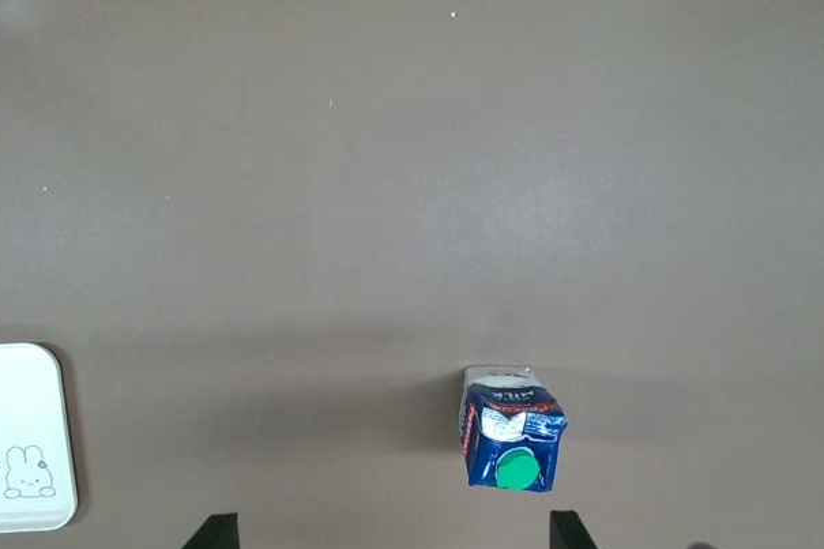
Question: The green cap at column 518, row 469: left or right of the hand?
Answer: Right.

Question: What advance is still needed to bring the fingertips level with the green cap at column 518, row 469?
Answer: 225mm.

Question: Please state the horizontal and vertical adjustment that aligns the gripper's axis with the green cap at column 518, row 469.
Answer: Right by 80mm, then down by 72mm.

